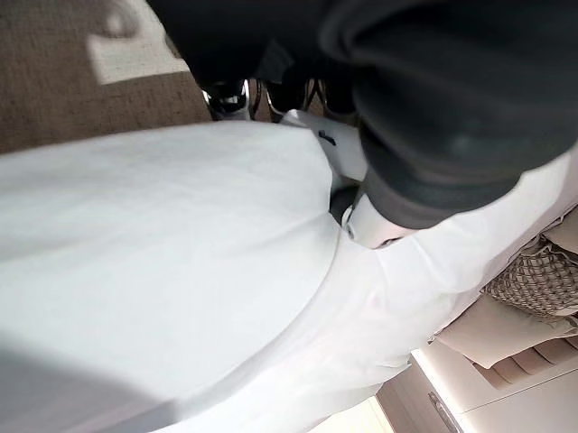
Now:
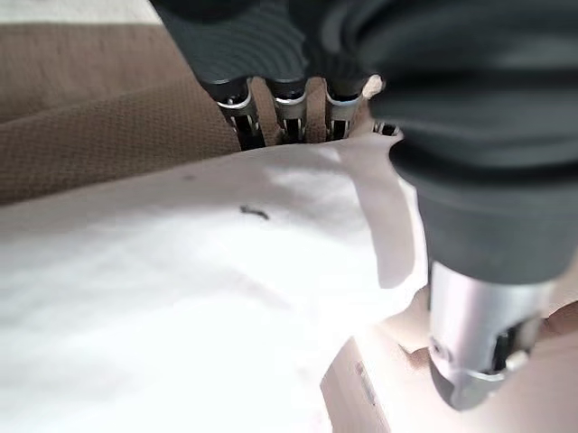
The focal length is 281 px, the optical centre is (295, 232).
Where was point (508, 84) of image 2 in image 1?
on the gripper
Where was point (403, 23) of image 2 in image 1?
on the gripper
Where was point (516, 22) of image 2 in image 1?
on the gripper
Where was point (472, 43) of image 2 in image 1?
on the gripper
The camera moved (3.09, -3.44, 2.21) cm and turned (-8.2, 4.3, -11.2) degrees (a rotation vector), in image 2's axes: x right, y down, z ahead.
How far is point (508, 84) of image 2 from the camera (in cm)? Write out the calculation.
In image 1: it moves with the camera, so can't triangulate
Depth by eye ~ 6.1 cm
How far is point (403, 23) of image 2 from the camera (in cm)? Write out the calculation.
In image 1: it moves with the camera, so can't triangulate
Depth by eye ~ 6.5 cm
